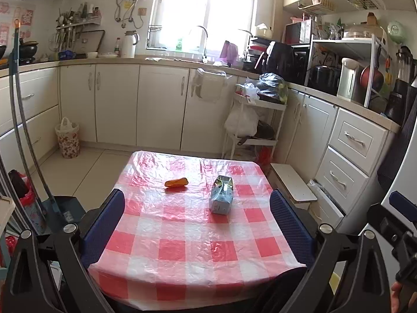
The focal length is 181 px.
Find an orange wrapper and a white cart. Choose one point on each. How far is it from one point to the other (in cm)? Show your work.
Orange wrapper: pixel (176, 183), depth ~ 51.8 cm
White cart: pixel (256, 125), depth ~ 118.1 cm
Offset in the image plane ~ 52.1 cm
Depth offset = 118.1 - 51.8 = 66.3 cm
Distance = sqrt(offset in the image plane**2 + depth offset**2) = sqrt(52.1**2 + 66.3**2) = 84.3 cm
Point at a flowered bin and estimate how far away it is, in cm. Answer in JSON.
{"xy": [67, 140], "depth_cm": 116.6}
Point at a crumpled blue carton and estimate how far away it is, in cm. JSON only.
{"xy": [222, 195], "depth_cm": 44.7}
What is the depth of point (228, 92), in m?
1.289
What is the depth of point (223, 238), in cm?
36.6
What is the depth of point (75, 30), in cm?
129.3
